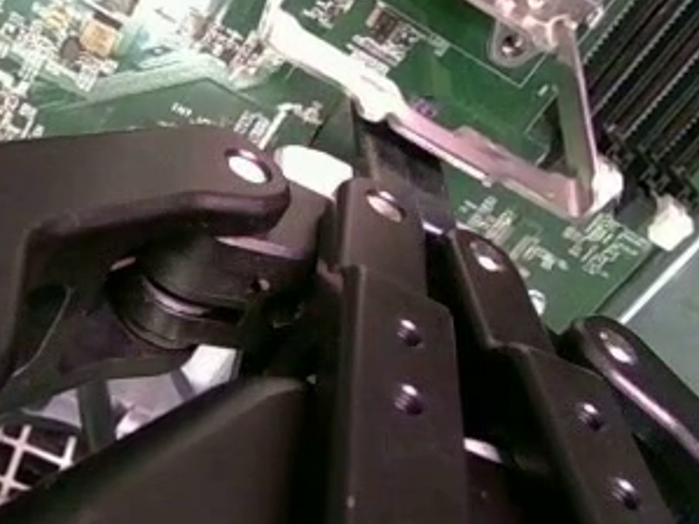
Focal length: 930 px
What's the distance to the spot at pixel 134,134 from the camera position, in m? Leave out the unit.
0.107
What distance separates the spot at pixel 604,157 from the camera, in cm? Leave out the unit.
20.0
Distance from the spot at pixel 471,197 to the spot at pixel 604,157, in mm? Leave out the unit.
34
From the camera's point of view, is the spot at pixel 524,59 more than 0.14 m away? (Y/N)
Y
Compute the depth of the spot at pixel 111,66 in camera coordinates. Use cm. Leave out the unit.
19.8
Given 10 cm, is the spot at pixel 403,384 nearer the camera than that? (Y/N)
Y
